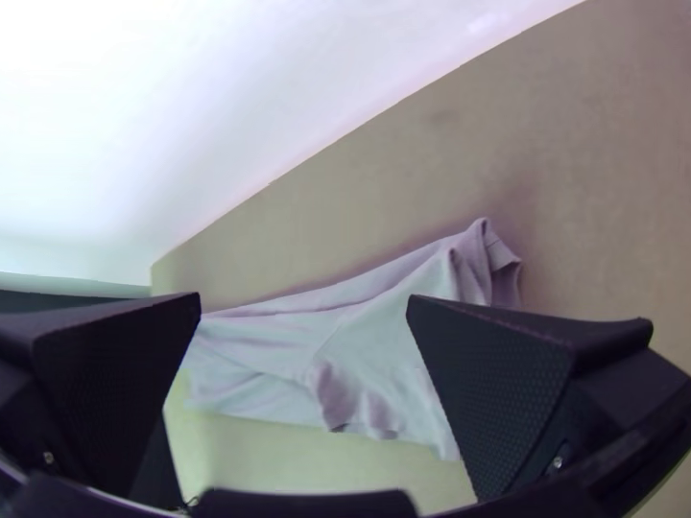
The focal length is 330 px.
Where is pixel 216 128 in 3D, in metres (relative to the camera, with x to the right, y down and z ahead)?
(-0.152, -0.155, 0.349)

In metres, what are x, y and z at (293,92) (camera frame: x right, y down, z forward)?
(-0.053, -0.177, 0.317)

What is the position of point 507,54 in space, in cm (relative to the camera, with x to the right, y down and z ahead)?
(15.1, -17.3, 22.5)

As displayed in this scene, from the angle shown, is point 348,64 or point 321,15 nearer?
point 321,15

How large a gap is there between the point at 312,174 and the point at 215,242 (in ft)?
0.855

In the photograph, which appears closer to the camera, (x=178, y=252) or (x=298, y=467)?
(x=298, y=467)

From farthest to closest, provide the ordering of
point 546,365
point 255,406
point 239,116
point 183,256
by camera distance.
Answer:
point 183,256
point 255,406
point 239,116
point 546,365

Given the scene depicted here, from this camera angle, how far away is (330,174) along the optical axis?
0.371 m

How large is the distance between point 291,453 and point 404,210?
35.9 centimetres

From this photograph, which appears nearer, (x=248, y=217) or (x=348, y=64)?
(x=348, y=64)

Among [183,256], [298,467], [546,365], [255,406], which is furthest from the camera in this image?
[183,256]

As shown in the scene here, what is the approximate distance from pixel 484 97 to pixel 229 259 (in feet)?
1.439

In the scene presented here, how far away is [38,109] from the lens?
213 millimetres

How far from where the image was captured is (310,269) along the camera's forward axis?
0.389 meters

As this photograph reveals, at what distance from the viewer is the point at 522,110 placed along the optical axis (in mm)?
224

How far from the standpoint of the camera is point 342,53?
27.1cm

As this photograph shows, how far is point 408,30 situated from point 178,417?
0.909 meters

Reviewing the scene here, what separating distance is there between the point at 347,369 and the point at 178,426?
647mm

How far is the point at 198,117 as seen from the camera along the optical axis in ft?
1.058

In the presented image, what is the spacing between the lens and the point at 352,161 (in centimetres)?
34.9

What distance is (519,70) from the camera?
220mm

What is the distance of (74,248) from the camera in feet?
2.147

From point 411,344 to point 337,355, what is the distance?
3.72 inches
